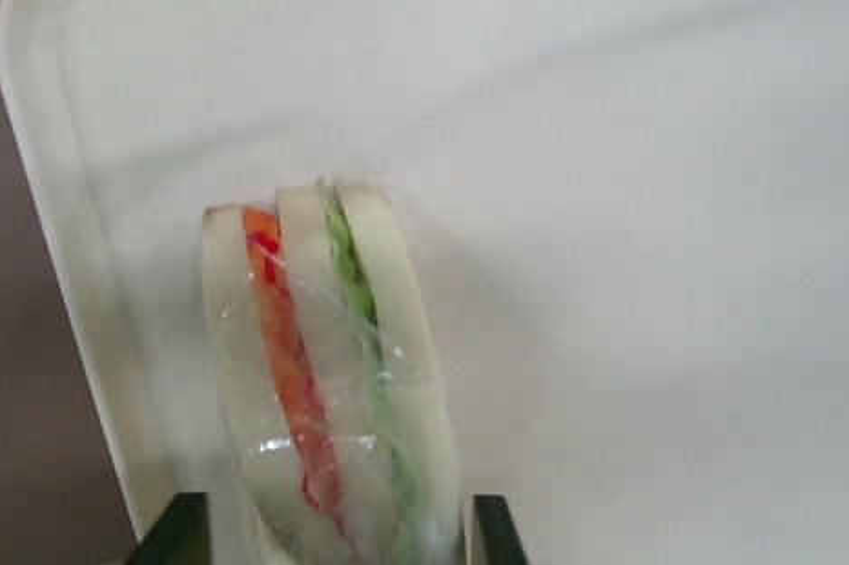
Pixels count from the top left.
* **the sandwich at (x=334, y=452) sideways correction:** left 0.001 meters
